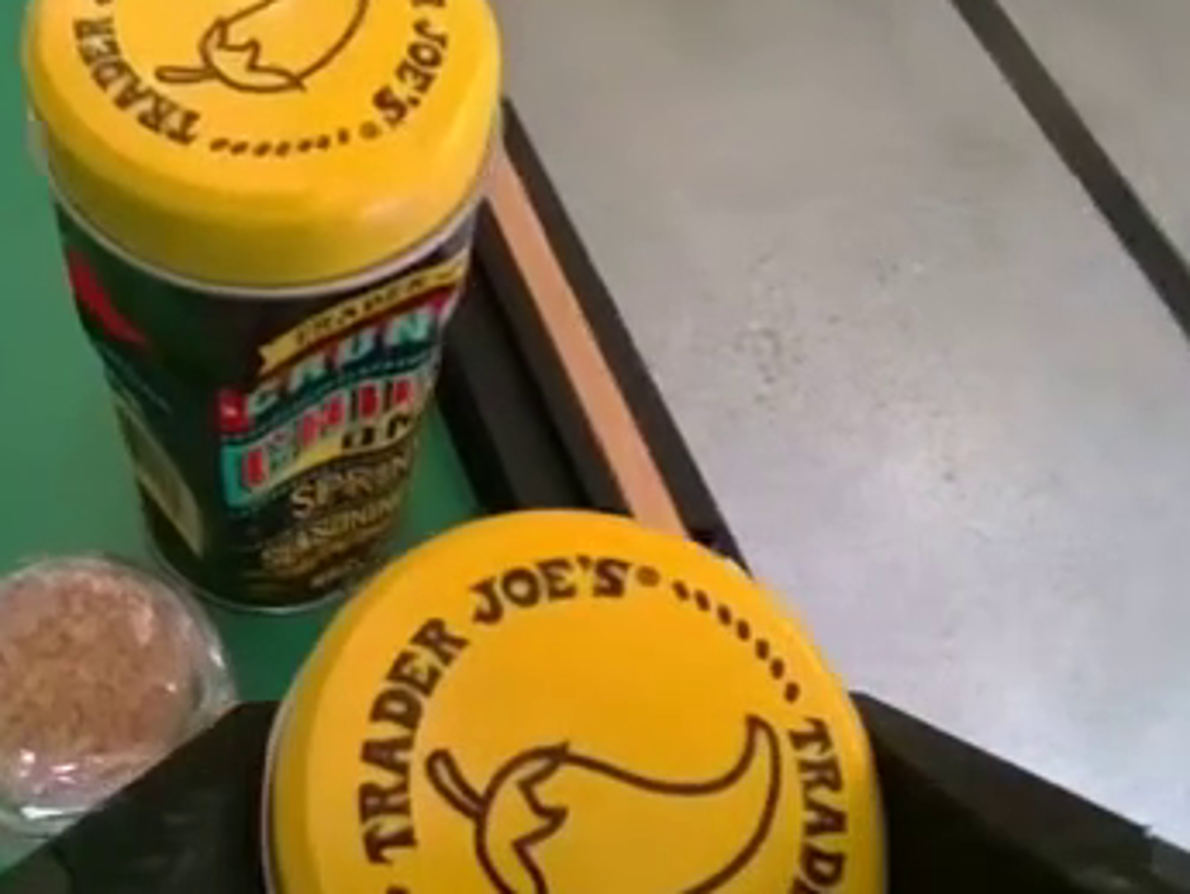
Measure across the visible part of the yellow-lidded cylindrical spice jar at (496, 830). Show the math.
Physical size: about 4.7 cm
Edges: (267, 830), (881, 830)
Size in pixels = 881 - 267 = 614 px
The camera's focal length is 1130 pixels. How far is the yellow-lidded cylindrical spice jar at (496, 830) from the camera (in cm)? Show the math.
Depth = focal length * physical size / size in pixels = 1130 * 4.7 / 614 = 8.6 cm
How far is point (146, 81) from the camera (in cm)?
10.7
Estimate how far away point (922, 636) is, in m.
1.13
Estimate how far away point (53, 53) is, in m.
0.11
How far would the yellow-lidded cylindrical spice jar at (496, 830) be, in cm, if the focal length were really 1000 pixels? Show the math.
Depth = focal length * physical size / size in pixels = 1000 * 4.7 / 614 = 7.7 cm
